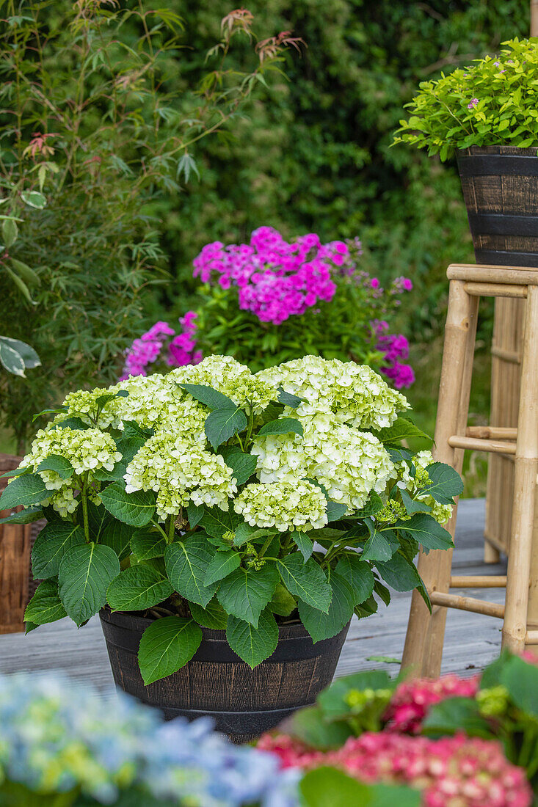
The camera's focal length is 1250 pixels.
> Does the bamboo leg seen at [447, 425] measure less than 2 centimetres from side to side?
No.
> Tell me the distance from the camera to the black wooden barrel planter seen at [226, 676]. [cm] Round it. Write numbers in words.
One hundred sixty-four centimetres.
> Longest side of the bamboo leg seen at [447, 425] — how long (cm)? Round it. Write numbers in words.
Sixty-one centimetres.
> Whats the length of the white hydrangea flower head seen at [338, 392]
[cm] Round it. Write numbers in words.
Twenty-one centimetres.
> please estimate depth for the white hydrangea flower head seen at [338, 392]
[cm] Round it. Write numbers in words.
One hundred seventy-one centimetres.
